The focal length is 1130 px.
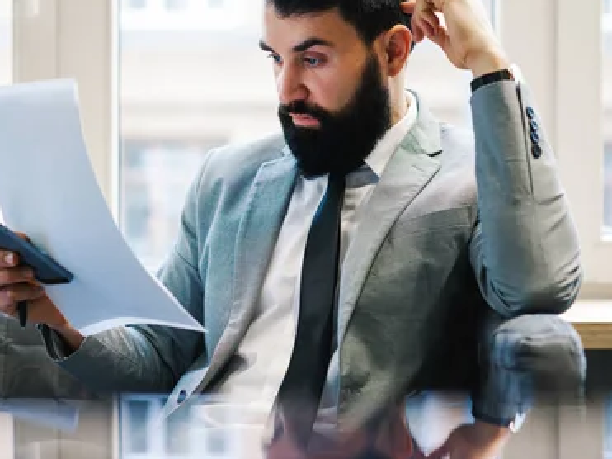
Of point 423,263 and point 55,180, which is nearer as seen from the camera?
point 55,180

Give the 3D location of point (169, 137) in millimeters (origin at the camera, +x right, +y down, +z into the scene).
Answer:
(-304, -203, 2511)

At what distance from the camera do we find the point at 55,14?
2.39 metres

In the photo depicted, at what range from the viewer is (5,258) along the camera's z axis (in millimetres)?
1275

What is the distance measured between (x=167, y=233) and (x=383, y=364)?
42.8 inches

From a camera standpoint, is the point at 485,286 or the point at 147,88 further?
the point at 147,88

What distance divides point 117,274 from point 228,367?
470 millimetres

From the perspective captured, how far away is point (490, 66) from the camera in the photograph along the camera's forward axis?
1522 millimetres

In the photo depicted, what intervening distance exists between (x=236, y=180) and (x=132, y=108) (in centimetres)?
81

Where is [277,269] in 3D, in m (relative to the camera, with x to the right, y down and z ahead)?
(-0.04, 0.06, 1.68)

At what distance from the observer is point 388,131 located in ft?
5.62

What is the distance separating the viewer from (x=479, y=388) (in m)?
1.44

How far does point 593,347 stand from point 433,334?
20.3 inches

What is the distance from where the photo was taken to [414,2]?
163 cm

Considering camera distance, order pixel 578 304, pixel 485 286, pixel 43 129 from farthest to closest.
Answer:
pixel 578 304, pixel 485 286, pixel 43 129

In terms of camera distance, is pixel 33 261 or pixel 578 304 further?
pixel 578 304

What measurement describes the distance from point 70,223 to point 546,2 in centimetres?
150

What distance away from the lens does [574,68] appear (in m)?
2.40

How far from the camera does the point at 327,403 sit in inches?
60.5

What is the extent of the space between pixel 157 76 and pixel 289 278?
0.98m

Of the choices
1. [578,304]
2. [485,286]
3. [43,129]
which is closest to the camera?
[43,129]

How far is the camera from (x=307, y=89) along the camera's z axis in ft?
5.38

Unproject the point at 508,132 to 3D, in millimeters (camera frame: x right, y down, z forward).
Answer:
(265, -126, 1481)
